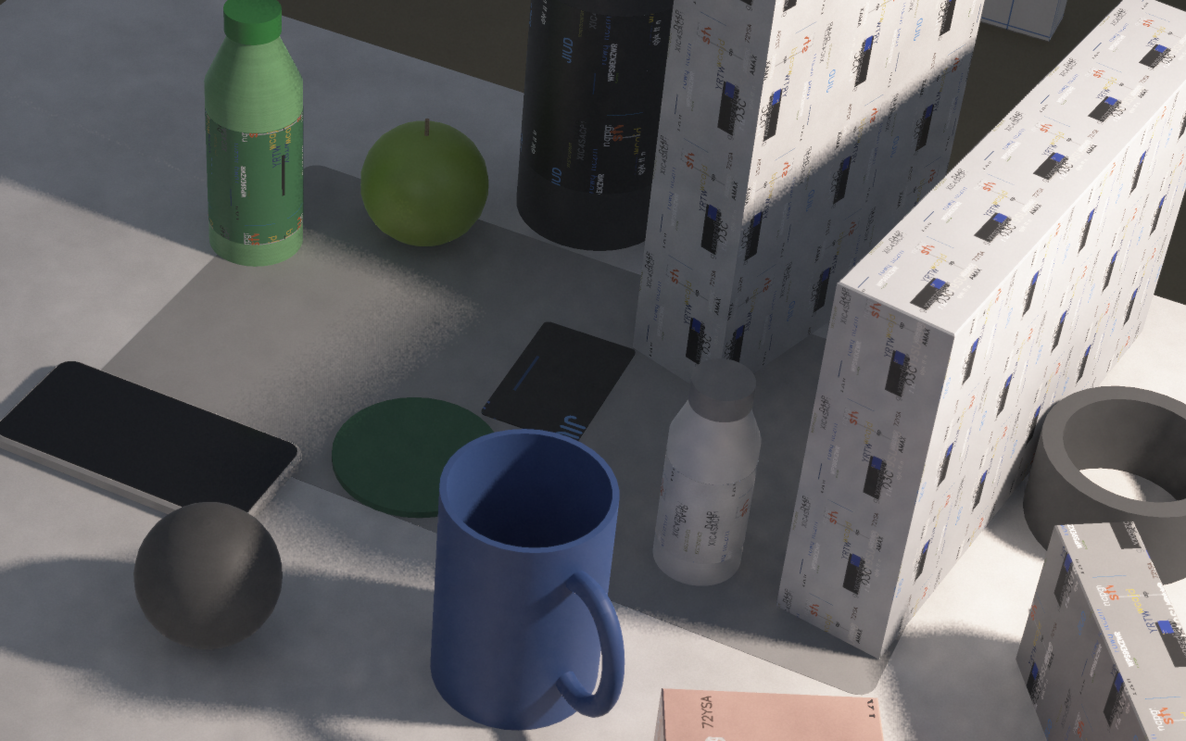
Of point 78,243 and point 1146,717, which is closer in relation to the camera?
point 1146,717

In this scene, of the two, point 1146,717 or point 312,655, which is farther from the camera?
point 312,655

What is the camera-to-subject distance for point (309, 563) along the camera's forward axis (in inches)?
43.80

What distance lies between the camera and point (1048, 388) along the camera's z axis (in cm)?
115.8

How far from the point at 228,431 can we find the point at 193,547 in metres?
0.15

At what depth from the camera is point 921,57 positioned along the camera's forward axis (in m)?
1.21

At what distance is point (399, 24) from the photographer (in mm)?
2860

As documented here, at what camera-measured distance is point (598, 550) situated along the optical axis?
991 millimetres

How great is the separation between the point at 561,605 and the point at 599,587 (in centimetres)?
2.5

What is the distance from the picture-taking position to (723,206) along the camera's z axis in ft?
3.79

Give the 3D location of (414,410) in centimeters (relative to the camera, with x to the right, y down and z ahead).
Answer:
(-9.2, 2.1, 119.6)

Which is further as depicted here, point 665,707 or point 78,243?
point 78,243

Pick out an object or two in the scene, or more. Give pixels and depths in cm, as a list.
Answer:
- phone (145, 443): 115.5 cm
- bottle (709, 476): 107.6 cm

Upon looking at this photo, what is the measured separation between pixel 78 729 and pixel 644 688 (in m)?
0.26

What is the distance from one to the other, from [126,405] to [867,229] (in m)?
0.41

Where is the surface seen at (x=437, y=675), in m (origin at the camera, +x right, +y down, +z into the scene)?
(-0.070, 0.138, 1.052)

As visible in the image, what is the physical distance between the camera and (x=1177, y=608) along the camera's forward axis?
3.731 ft

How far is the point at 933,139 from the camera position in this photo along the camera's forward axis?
1.27 metres
